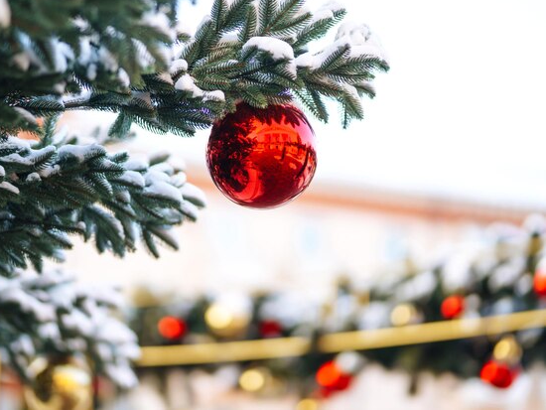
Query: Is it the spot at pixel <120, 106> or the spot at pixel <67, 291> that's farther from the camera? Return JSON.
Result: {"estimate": "spot at pixel <67, 291>"}
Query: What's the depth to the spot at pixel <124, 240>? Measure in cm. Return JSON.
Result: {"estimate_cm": 118.8}
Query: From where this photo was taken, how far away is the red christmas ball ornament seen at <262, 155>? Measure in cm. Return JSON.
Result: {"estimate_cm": 108.4}
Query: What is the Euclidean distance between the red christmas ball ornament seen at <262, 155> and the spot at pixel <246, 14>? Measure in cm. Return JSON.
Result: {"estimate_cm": 13.3}
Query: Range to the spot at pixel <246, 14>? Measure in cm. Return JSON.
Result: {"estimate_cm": 102.8}
